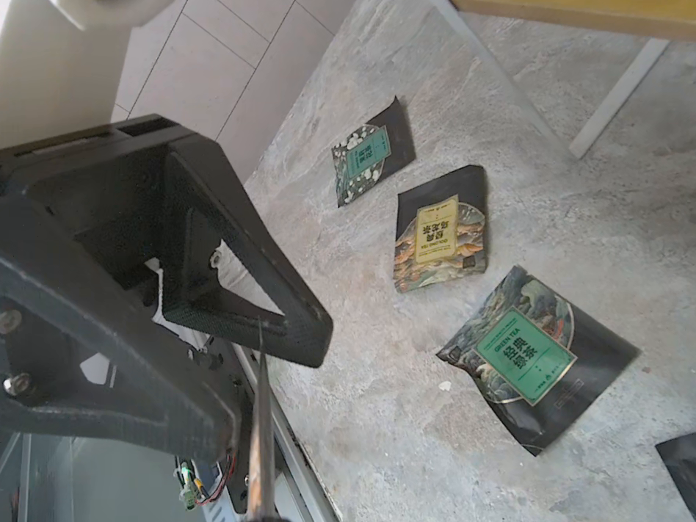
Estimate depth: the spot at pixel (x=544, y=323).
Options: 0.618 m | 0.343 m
0.343 m
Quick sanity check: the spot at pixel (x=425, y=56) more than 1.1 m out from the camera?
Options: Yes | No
No
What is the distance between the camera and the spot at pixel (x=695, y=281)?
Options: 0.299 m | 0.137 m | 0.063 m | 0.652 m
0.299 m
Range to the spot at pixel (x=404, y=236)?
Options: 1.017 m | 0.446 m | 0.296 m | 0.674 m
0.446 m
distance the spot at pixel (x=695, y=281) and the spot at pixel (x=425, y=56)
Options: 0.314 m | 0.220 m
0.314 m
